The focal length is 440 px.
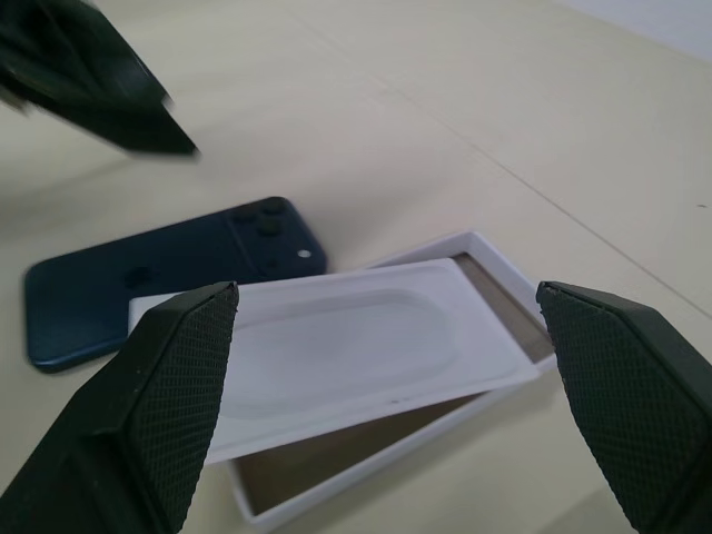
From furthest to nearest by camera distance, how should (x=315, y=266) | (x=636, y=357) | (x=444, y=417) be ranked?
(x=315, y=266)
(x=444, y=417)
(x=636, y=357)

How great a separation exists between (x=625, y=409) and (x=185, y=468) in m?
0.07

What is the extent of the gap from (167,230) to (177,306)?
206 millimetres

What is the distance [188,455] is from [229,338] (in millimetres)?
30

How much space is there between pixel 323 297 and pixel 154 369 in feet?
0.55

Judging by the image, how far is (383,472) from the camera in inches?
6.79

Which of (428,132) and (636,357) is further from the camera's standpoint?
(428,132)

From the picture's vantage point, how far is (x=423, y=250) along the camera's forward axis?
26.1 cm

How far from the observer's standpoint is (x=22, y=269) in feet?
0.83

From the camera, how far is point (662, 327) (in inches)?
2.78

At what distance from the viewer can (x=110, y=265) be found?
247mm

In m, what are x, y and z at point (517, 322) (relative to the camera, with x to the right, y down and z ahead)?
(0.087, 0.029, 0.226)

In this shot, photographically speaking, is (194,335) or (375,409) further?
(375,409)

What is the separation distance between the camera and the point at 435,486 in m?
0.17

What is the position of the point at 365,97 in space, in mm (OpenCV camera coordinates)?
(14, -158, 409)

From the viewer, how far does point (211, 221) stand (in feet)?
0.89

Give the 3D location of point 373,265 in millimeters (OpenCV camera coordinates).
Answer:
(13, -1, 253)

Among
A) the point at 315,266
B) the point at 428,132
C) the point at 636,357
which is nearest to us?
the point at 636,357

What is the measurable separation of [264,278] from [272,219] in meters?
0.05

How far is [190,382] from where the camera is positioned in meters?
0.07

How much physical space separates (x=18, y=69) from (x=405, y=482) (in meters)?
0.20

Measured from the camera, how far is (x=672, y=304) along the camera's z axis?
0.24m

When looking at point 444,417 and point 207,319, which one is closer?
point 207,319
